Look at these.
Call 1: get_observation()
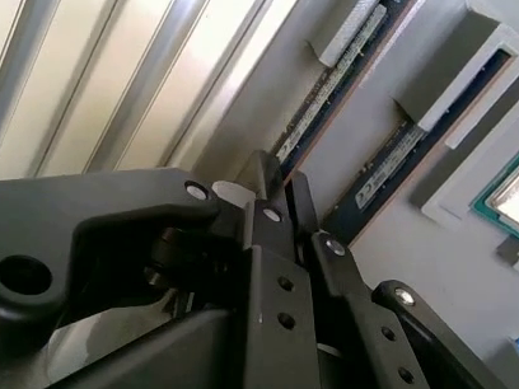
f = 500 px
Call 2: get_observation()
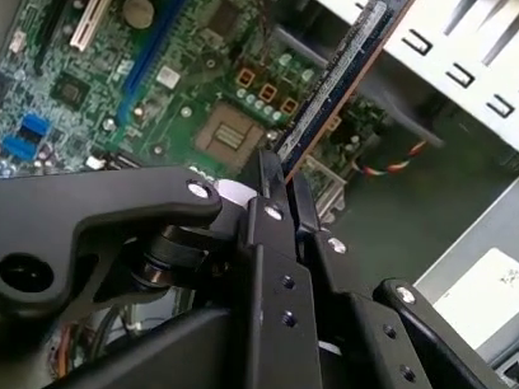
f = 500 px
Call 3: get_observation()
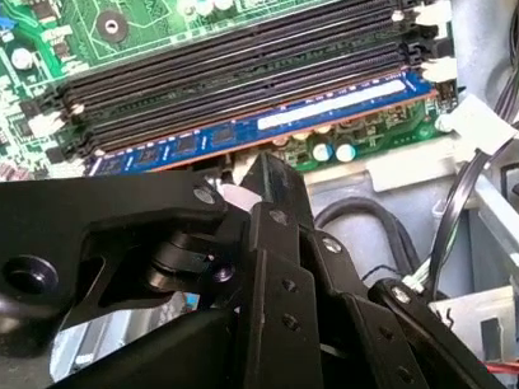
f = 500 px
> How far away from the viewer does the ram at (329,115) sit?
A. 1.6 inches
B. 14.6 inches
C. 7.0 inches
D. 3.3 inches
C
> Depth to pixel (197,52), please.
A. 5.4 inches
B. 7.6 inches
B
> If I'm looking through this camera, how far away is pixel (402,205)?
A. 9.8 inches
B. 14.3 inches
A
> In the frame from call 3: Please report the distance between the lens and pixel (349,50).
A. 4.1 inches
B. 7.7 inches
B
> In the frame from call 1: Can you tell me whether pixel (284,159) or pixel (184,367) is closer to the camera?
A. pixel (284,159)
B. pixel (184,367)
B
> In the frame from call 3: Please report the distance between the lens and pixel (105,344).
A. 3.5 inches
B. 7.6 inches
B
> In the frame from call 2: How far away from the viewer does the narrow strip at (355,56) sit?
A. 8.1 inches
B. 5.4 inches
B
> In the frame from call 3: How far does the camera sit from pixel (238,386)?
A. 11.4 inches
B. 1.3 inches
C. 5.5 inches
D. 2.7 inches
D
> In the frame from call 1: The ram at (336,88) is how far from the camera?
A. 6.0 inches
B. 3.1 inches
A
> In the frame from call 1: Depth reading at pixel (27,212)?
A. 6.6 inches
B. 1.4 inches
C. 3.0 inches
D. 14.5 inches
C
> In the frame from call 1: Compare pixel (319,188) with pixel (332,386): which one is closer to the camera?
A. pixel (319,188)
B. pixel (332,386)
B
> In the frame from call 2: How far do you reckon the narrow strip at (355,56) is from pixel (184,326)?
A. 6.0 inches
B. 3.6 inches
B
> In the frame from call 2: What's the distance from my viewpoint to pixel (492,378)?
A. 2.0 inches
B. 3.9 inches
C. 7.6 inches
B
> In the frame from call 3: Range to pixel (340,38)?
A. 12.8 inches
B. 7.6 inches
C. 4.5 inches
B
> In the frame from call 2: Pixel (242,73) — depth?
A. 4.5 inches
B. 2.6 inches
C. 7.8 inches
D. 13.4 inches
D
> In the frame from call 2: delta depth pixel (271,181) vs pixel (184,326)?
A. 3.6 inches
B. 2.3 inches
B
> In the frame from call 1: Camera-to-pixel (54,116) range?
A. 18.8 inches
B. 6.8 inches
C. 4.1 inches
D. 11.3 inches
B
